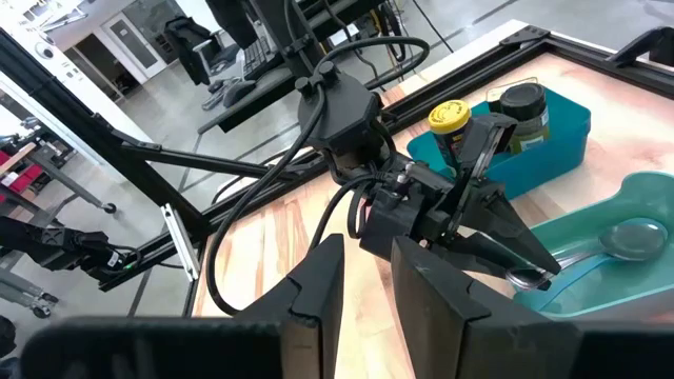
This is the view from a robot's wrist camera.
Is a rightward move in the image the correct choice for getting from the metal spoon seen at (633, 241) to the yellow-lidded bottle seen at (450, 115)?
no

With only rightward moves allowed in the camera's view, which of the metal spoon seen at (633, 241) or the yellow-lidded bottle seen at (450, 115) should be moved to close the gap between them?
the yellow-lidded bottle

